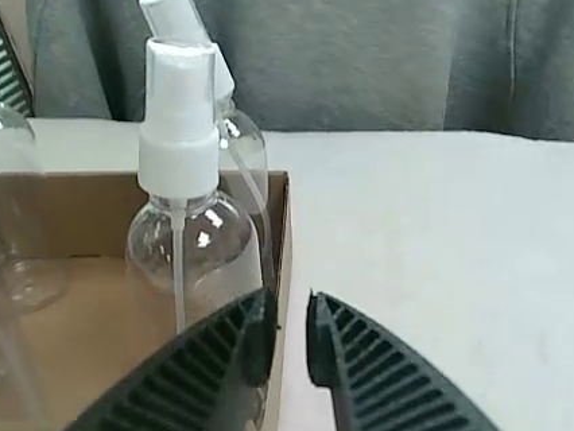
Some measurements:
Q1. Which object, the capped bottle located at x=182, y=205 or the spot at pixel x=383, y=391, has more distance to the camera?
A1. The capped bottle located at x=182, y=205

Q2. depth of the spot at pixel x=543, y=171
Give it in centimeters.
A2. 38.4 cm

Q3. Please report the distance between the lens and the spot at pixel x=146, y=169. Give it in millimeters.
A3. 187 mm

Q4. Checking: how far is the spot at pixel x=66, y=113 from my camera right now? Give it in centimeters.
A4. 53.3 cm

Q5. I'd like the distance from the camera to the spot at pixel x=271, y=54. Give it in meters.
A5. 0.452 m

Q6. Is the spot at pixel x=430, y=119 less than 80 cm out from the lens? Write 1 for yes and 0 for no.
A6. 1

